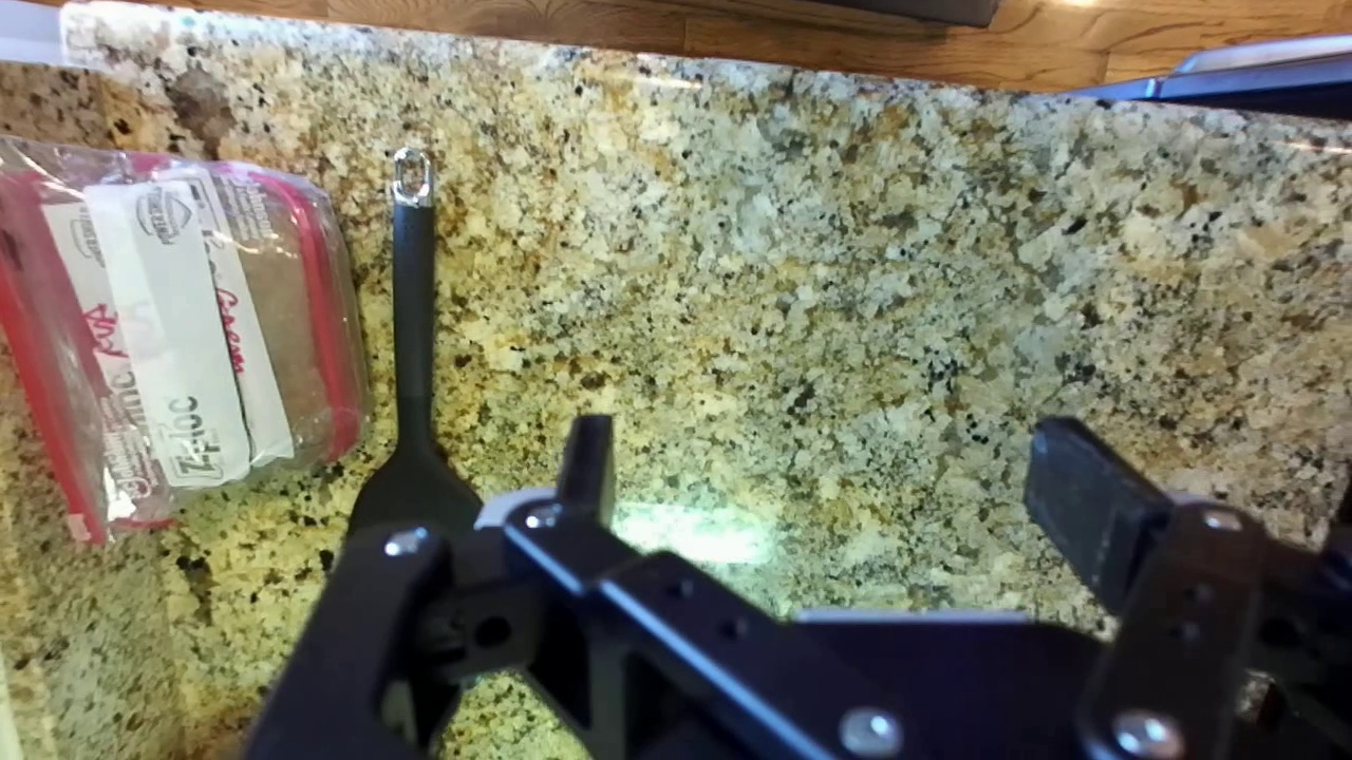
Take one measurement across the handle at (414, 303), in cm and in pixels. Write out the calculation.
Real span ≈ 16.7 cm
Edges: (413, 149), (416, 438)
Span in pixels = sqrt((416 - 413)^2 + (438 - 149)^2) = 289 px
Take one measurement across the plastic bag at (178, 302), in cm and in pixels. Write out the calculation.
Real span ≈ 17.4 cm
Edges: (127, 153), (239, 480)
Span in pixels = sqrt((239 - 127)^2 + (480 - 153)^2) = 346 px
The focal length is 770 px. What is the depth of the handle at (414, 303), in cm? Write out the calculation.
Depth = focal length * real span / span in pixels = 770 * 16.7 / 289 = 44.5 cm
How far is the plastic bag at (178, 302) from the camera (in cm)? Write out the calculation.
Depth = focal length * real span / span in pixels = 770 * 17.4 / 346 = 38.7 cm
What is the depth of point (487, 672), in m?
0.116
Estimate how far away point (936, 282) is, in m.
0.443
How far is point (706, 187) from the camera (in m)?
0.431
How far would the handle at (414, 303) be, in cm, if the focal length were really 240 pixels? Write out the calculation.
Depth = focal length * real span / span in pixels = 240 * 16.7 / 289 = 13.9 cm
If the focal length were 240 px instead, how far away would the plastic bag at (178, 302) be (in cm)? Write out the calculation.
Depth = focal length * real span / span in pixels = 240 * 17.4 / 346 = 12.1 cm
